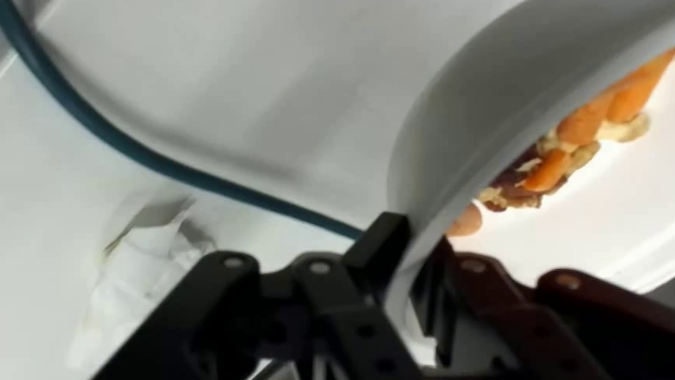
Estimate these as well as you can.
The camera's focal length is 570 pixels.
Prompt: the depth at pixel column 327, row 367? A rough figure will do. Say it as you would aloud.
Response: eleven centimetres

Prompt: how much behind pixel column 344, row 352 is pixel column 154, row 242
A rough figure will do. Say it as you would aloud.
Response: nineteen centimetres

Prompt: Is pixel column 338, row 87 more distant from the camera than 40 centimetres?
Response: no

Prompt: What depth would a depth sensor at the camera report for pixel column 582, row 246? A rough figure will do. Say it as you would aloud.
Response: twenty-six centimetres

Prompt: I'd like the distance from the camera to pixel column 502, row 342. A rough figure will do. Say it as you would aloud.
Response: ten centimetres

